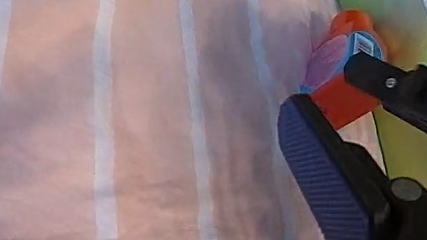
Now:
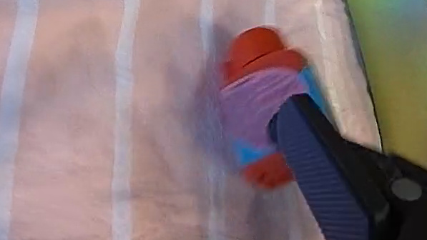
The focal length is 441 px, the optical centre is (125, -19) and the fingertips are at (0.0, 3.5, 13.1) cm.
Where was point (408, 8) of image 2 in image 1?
out of view
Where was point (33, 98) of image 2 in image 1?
[12, 96]
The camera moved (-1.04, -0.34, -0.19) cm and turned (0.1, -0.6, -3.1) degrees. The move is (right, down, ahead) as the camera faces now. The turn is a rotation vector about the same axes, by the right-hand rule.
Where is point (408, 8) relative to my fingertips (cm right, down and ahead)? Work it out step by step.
Same point in image 1: out of view, so can't triangulate
Depth by eye: about 27.7 cm
Right of the camera: about 20.9 cm
Down from the camera: about 2.0 cm
Offset = (right, down, depth) - fingertips = (20.9, 2.0, 27.7) - (0.0, 3.5, 13.1) = (20.9, -1.5, 14.6) cm
Between the fingers? no
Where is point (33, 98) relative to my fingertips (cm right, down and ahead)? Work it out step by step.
Same point in image 1: (12, 96)
Lens distortion: too large to triangulate
Depth by eye: about 18.3 cm
Right of the camera: about -4.0 cm
Down from the camera: about 5.1 cm
Offset = (right, down, depth) - fingertips = (-4.0, 5.1, 18.3) - (0.0, 3.5, 13.1) = (-4.0, 1.6, 5.2) cm
Between the fingers? no
